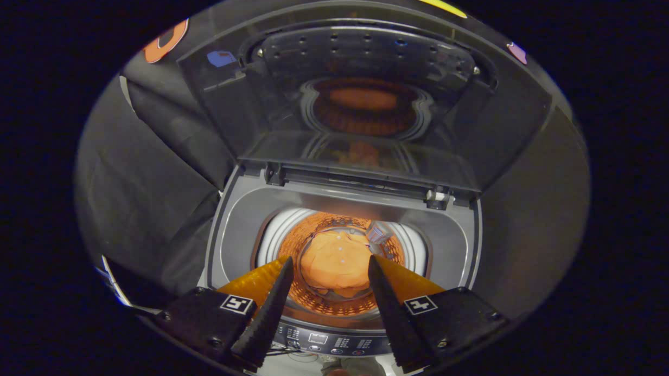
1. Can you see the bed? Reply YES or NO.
NO
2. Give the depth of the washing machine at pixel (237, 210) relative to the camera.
22.0 cm from the camera.
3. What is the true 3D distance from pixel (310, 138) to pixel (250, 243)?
19.8 cm
